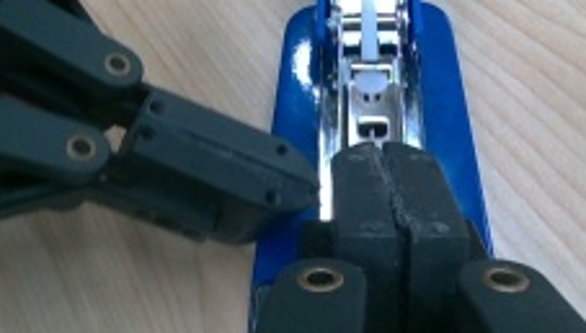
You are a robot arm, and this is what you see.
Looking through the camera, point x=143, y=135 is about 10.7 cm away.
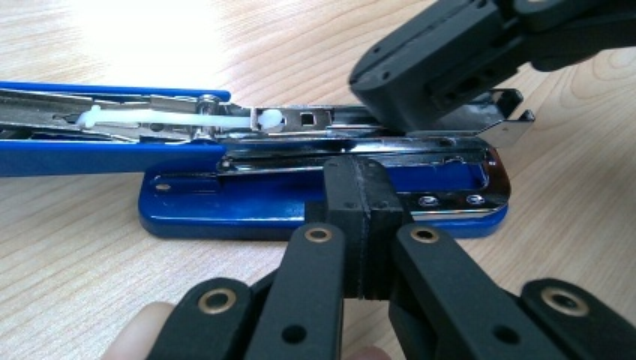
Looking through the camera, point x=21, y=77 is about 14.5 cm away.
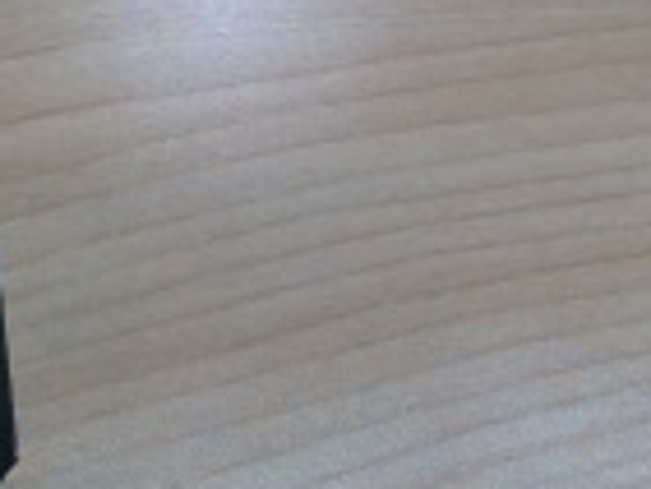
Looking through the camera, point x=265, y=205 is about 14.5 cm away.
